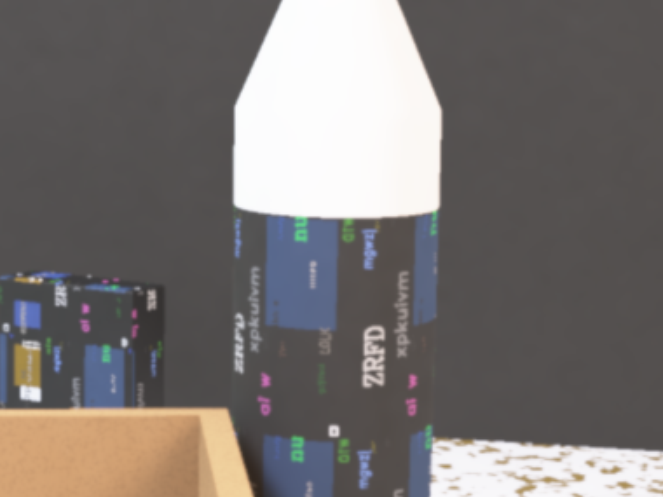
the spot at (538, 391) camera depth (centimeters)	102.1
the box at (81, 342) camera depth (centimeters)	93.4
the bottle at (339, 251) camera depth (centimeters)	71.7
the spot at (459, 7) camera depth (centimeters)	100.2
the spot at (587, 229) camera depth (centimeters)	100.6
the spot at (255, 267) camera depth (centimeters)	73.2
